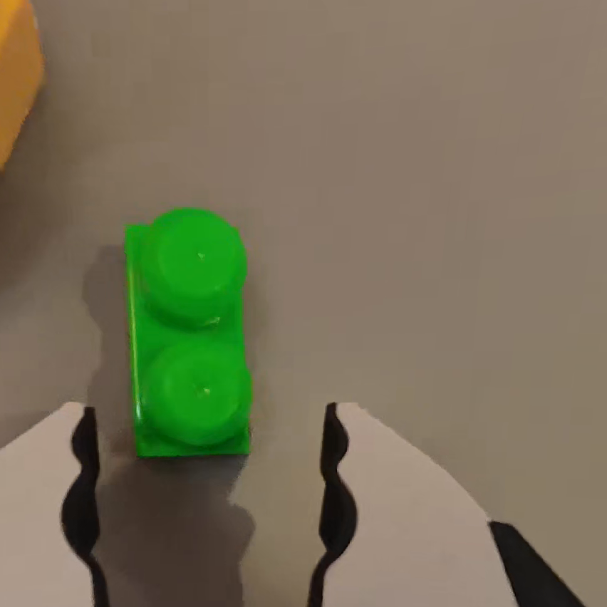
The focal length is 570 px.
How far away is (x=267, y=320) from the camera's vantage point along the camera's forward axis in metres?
0.185

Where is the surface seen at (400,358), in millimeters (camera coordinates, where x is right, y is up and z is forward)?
(31, -21, 196)

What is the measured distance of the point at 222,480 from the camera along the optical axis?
167mm

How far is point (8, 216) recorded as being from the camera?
169 millimetres

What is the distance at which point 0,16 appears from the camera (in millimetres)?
141

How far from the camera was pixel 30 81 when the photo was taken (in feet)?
0.544

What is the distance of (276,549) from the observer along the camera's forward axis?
16.7 cm

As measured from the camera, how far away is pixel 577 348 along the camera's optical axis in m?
0.217

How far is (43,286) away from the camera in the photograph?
0.167 m

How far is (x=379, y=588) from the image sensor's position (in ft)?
0.243

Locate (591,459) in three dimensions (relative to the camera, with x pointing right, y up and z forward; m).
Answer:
(0.098, -0.057, 0.208)
